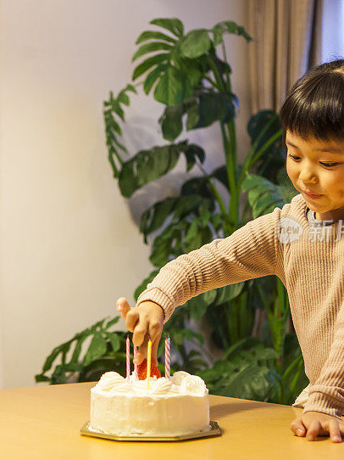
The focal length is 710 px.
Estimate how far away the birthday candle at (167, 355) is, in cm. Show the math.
Endpoints: (167, 337), (167, 378)
Physical size ≈ 6.4 cm
Apparent size = 378 - 337 = 41 px
Distance = focal length · physical size / apparent size = 710 · 6.4 / 41 = 110.8 cm
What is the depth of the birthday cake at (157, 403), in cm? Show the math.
Endpoints: (89, 406), (210, 404)
Physical size ≈ 17.3 cm
Apparent size = √((210 - 89)² + (406 - 404)²) = 121 px
Distance = focal length · physical size / apparent size = 710 · 17.3 / 121 = 101.5 cm
